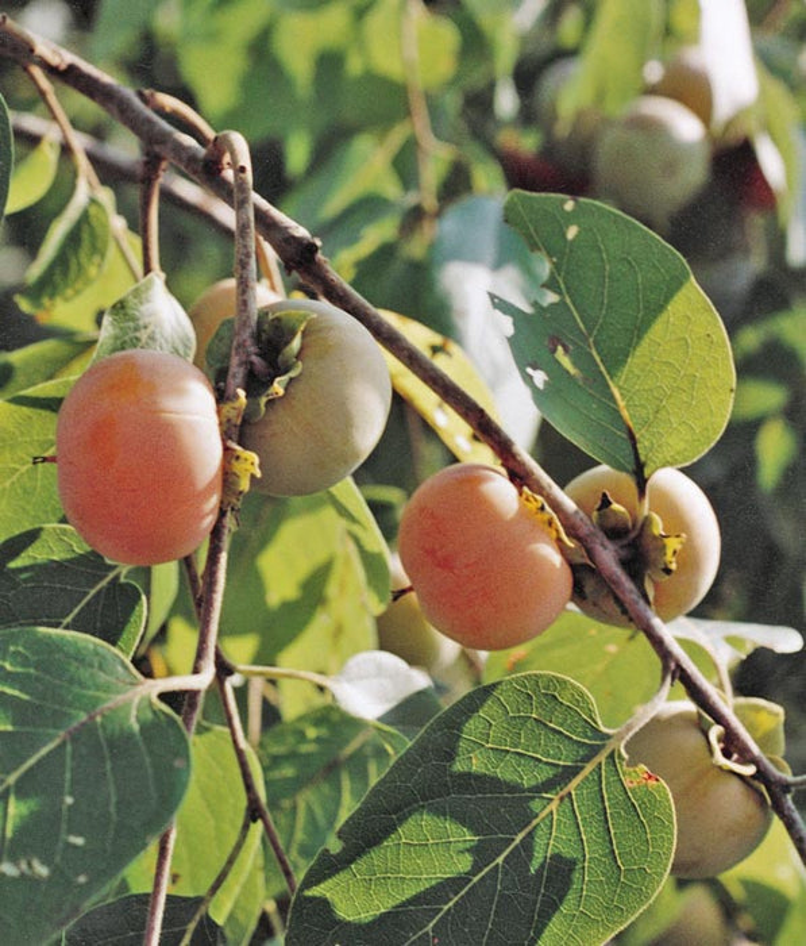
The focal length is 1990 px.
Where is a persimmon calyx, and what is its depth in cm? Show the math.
Location: (266, 357)
Edges: (219, 388), (301, 308)
Size in the image = √((301 − 219)² + (388 − 308)²) = 115 px
True size ≈ 2.2 cm
Distance = focal length × true size / size in the image = 1990 × 2.2 / 115 = 38.1 cm
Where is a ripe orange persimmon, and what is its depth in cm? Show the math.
Location: (139, 457)
Edges: (137, 349), (145, 562)
Size in the image = √((145 − 137)² + (562 − 349)²) = 213 px
True size ≈ 3.8 cm
Distance = focal length × true size / size in the image = 1990 × 3.8 / 213 = 35.5 cm
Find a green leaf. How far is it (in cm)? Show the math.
Location: (619, 337)
Edges: (543, 196), (683, 464)
Size in the image = √((683 − 543)² + (464 − 196)²) = 302 px
True size ≈ 6.6 cm
Distance = focal length × true size / size in the image = 1990 × 6.6 / 302 = 43.5 cm
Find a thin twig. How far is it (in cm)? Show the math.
Location: (250, 777)
Edges: (220, 664), (290, 893)
Size in the image = √((290 − 220)² + (893 − 664)²) = 239 px
True size ≈ 5.0 cm
Distance = focal length × true size / size in the image = 1990 × 5.0 / 239 = 41.6 cm
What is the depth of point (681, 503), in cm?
43.2
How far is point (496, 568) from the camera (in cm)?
40.0
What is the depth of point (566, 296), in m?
0.437
